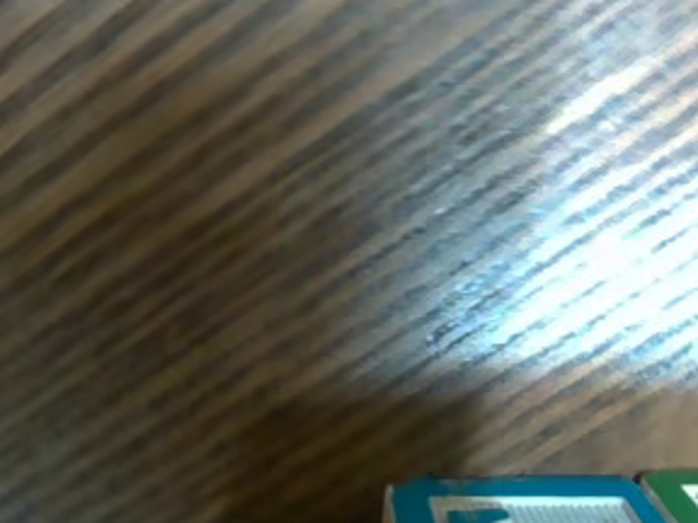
how far away is the spot at pixel (689, 182) from the camera in this shot
(in mm) 85 mm
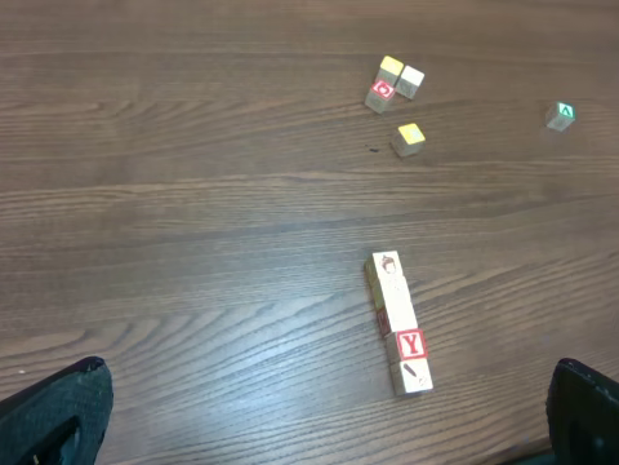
how far away is the spot at pixel (569, 314) from the camera in this shot
(in mm) 518 mm
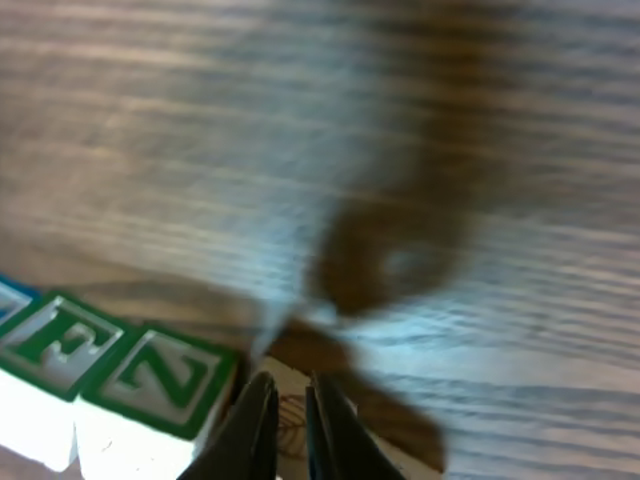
how far away is the spot at pixel (543, 118) from the camera in this shot
(in mm) 79 mm
